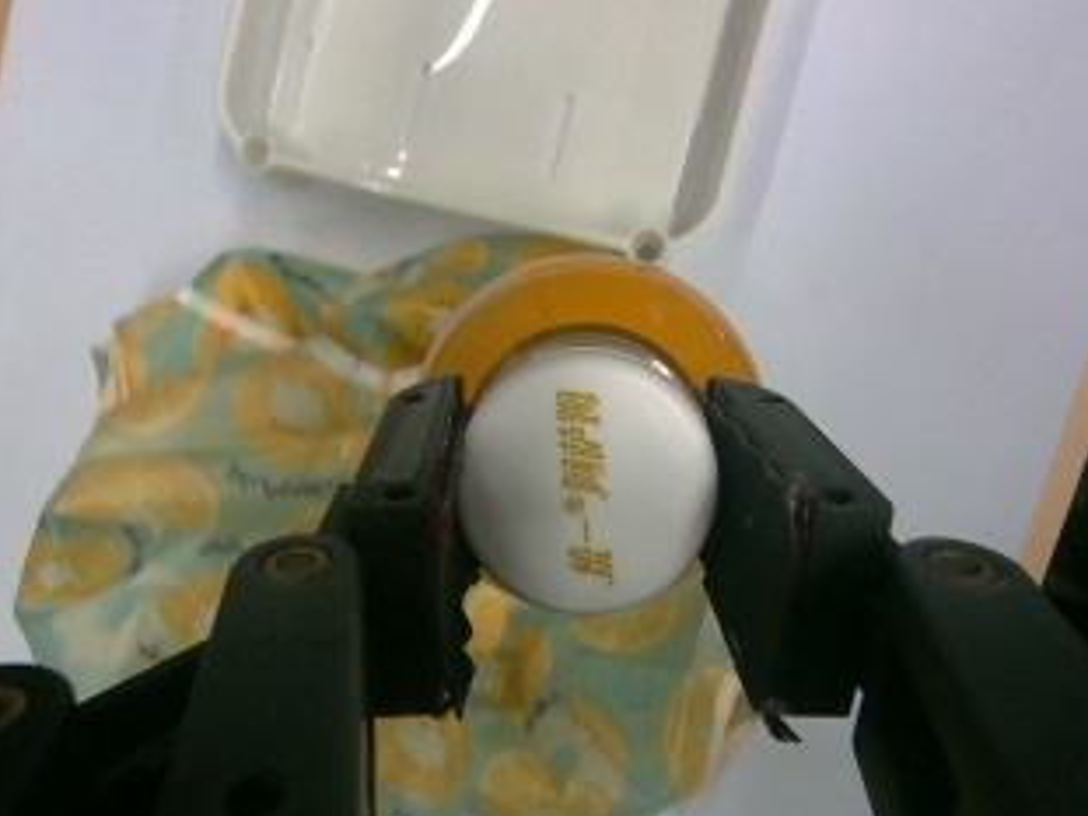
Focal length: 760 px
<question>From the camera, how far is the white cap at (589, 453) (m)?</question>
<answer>About 0.091 m</answer>
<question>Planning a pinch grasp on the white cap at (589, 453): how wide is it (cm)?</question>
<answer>About 3.0 cm</answer>
